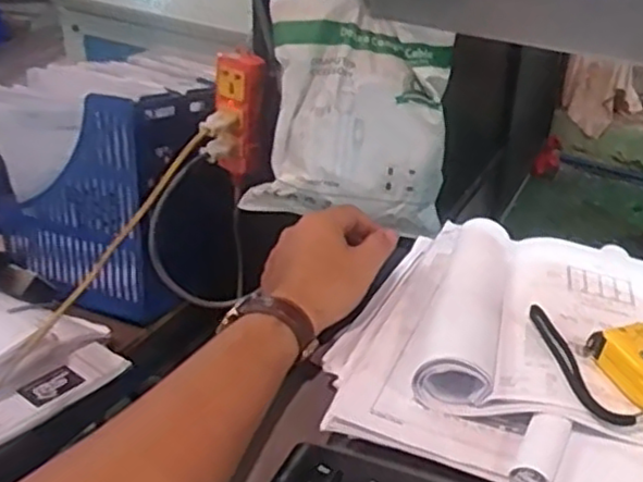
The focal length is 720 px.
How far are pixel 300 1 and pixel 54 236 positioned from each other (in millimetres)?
590

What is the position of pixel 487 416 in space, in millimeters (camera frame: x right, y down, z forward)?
(109, 113, 459)

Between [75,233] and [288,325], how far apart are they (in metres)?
0.744

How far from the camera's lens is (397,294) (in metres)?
0.601

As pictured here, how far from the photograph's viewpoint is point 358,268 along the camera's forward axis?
0.567m

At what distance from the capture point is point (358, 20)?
82.0cm

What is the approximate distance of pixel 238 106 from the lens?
981 millimetres

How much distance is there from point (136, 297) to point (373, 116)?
1.705 feet

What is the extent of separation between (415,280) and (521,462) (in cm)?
22.9

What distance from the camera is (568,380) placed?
0.463m

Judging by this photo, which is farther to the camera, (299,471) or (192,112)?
(192,112)

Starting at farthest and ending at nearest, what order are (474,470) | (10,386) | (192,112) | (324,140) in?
1. (192,112)
2. (10,386)
3. (324,140)
4. (474,470)

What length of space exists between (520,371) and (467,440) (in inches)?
2.34

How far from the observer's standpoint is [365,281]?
564mm

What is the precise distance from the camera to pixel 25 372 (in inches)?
38.61

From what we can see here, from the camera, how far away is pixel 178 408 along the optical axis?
0.447 m

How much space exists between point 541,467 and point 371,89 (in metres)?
0.499

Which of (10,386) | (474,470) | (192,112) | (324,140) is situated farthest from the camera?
(192,112)

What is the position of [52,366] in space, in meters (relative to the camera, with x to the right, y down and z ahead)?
(-0.327, 0.156, 1.016)

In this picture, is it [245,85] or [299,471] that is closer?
[299,471]

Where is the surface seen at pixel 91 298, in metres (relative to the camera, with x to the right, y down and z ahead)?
(-0.311, 0.079, 1.118)

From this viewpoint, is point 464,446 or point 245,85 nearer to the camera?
point 464,446

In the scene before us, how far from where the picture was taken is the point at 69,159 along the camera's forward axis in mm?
1112
